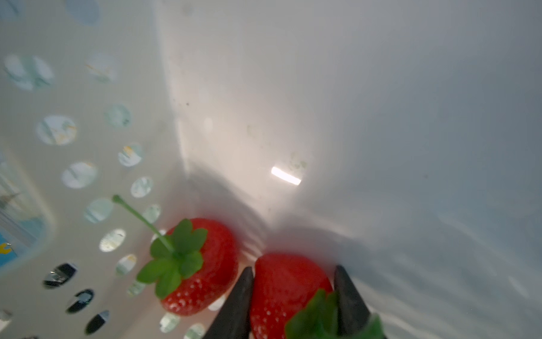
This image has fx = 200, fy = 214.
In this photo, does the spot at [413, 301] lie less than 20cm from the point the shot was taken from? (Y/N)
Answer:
Y.
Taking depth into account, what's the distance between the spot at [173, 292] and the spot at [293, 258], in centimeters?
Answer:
It comes to 5.4cm.
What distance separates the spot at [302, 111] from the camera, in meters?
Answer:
Estimated at 0.064m.
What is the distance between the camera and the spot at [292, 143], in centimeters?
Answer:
That's 7.1cm.
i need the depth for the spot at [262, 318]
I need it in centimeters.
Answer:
Approximately 8.0cm.
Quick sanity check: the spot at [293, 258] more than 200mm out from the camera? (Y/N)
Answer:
N.
